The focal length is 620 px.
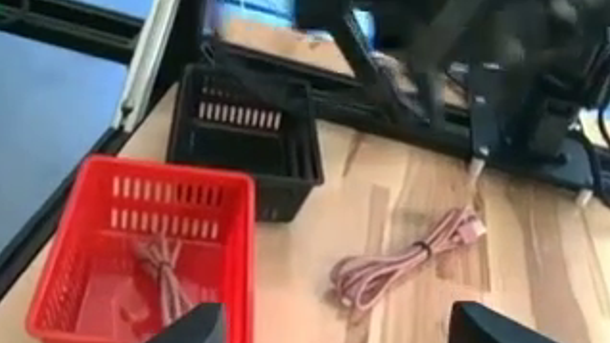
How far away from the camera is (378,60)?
607 millimetres

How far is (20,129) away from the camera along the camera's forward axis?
6.278 ft

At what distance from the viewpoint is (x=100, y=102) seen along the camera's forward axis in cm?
212.3

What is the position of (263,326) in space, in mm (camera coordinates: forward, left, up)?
(403, 27, -103)

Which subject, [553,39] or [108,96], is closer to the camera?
[553,39]

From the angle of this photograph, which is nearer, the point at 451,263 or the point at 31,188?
the point at 451,263

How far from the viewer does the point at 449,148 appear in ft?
2.049

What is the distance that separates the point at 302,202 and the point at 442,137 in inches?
8.39

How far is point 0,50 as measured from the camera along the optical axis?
2278mm

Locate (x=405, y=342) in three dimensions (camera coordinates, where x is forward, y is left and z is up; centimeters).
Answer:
(41.8, -6.8, -11.6)

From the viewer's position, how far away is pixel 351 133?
62.7 centimetres

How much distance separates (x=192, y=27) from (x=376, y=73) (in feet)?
0.591

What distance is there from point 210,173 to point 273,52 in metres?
0.318

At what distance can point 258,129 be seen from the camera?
0.577m

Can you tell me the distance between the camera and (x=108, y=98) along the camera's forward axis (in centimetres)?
215.6

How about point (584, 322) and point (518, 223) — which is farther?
point (518, 223)

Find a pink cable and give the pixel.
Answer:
[165,265]

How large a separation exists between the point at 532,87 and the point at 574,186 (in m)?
0.104
